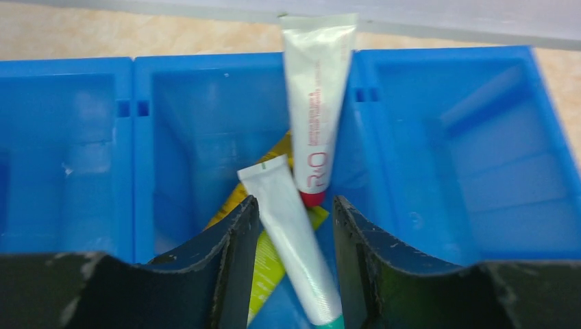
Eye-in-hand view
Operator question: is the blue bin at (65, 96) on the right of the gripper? no
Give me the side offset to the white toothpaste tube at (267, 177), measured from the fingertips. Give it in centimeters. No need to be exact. left by 2 centimeters
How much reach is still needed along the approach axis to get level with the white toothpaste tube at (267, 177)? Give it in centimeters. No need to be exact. 7 centimeters
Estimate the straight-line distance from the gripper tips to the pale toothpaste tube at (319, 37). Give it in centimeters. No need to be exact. 10 centimeters
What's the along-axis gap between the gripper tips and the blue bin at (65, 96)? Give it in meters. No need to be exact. 0.08 meters
